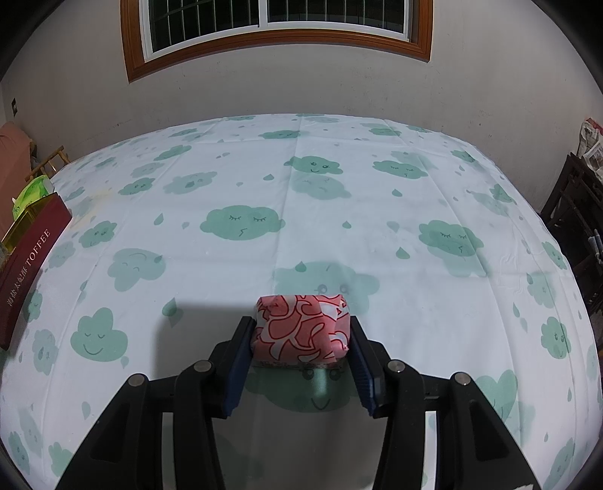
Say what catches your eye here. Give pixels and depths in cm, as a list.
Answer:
- pink packet [299,328]: 10.0 cm

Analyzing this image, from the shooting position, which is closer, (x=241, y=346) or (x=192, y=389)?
(x=192, y=389)

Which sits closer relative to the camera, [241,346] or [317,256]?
[241,346]

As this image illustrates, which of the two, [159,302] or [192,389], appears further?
[159,302]

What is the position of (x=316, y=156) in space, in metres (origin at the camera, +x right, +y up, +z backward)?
(0.023, 0.129, -0.265)

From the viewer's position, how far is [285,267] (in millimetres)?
156

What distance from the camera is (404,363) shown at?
74 millimetres

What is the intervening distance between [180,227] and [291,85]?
3.296ft

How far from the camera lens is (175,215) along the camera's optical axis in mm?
197

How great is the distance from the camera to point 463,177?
252 mm

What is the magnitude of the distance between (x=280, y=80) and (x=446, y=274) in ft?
3.543

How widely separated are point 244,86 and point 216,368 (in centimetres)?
116.3

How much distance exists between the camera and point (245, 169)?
0.810 ft

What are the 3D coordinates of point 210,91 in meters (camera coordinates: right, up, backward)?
(-0.423, 0.821, -0.845)

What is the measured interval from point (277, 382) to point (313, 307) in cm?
4.5

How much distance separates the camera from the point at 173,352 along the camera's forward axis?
0.379 ft

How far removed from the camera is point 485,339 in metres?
0.111

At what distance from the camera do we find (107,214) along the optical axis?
0.690ft
